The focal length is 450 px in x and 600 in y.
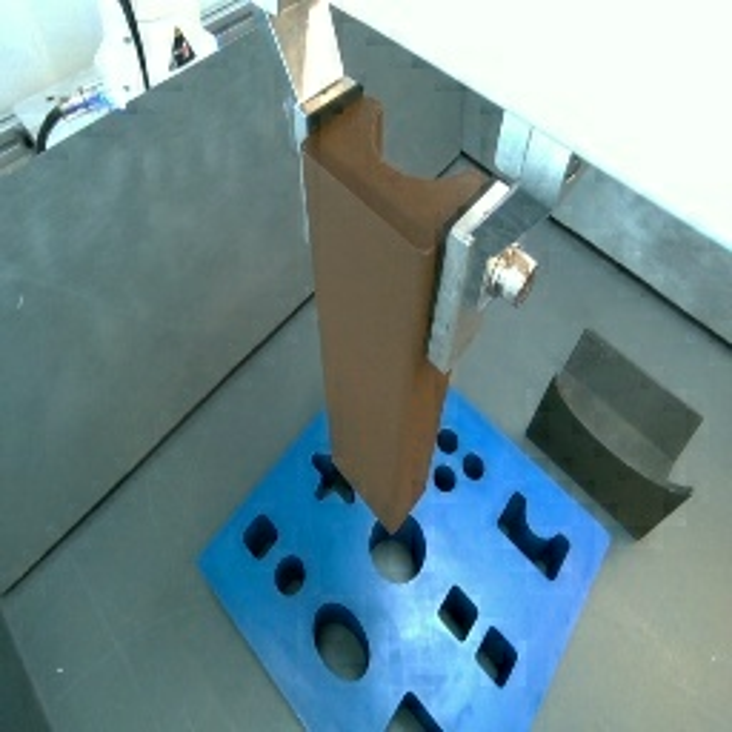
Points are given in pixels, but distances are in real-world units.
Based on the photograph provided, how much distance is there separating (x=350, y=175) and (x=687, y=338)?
53.2cm

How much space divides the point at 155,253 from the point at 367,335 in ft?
1.021

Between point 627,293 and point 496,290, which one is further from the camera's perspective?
point 627,293

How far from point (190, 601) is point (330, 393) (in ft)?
0.818

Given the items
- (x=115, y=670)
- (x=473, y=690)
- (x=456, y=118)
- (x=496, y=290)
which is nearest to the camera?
(x=496, y=290)

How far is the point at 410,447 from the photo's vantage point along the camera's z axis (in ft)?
0.597

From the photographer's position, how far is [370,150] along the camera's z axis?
0.430 feet

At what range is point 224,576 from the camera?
331mm

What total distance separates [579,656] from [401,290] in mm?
341

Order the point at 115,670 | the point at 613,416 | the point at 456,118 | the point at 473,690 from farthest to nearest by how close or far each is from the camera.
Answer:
the point at 456,118 → the point at 613,416 → the point at 115,670 → the point at 473,690

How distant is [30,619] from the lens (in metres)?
0.360

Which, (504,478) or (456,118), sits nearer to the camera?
(504,478)

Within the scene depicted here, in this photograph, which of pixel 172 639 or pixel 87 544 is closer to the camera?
pixel 172 639

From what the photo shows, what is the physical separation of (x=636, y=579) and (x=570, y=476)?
82 millimetres

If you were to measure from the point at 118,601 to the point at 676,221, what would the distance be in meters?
0.632

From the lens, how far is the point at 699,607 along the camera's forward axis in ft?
1.230

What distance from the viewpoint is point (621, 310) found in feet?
1.706

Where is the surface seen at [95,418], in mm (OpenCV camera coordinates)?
(-225, 32, 382)

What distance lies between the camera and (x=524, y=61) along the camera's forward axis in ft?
0.240

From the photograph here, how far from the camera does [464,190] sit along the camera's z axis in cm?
12.3

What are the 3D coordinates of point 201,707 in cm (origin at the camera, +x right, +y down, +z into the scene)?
(-11.8, 19.2, 33.5)

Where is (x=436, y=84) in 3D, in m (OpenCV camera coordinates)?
(0.099, -0.269, 0.561)

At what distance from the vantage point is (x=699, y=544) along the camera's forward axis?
39.9cm
